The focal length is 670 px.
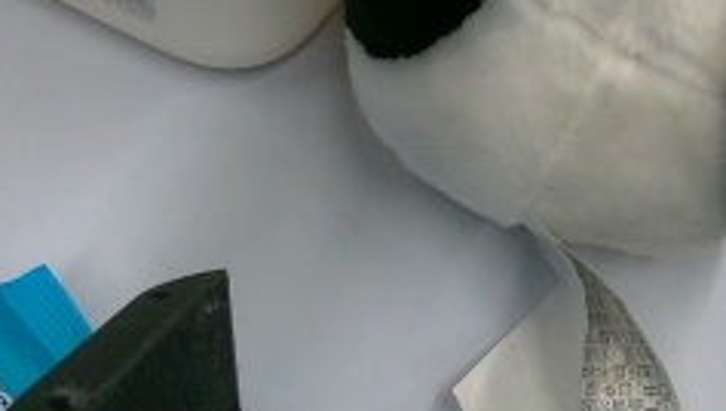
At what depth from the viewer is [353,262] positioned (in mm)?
199

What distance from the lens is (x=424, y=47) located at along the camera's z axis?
148 millimetres

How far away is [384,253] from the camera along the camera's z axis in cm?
20.1

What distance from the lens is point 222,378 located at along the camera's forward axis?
0.095m

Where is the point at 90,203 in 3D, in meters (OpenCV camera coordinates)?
(-0.079, 0.000, 0.208)

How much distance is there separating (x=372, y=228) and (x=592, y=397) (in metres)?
0.082

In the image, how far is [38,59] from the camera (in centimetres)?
23.2

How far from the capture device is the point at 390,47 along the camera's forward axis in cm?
15.2

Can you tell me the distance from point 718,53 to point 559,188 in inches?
1.71

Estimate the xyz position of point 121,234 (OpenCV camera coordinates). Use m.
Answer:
(-0.070, 0.009, 0.203)

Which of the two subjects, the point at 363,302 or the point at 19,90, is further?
the point at 19,90

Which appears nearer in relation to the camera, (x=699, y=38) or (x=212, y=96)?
(x=699, y=38)

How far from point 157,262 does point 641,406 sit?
0.476 ft

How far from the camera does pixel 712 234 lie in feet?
0.506

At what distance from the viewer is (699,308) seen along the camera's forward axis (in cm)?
19.2

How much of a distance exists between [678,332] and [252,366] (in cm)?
12.5

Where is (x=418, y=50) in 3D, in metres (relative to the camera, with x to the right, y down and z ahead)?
(0.013, -0.034, 0.149)

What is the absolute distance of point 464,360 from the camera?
18.5cm

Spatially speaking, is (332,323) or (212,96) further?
(212,96)

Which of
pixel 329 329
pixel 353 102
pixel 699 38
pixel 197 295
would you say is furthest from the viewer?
pixel 353 102

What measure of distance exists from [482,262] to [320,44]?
3.77 inches

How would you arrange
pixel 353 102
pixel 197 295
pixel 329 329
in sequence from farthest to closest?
pixel 353 102, pixel 329 329, pixel 197 295

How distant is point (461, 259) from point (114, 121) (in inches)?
4.59
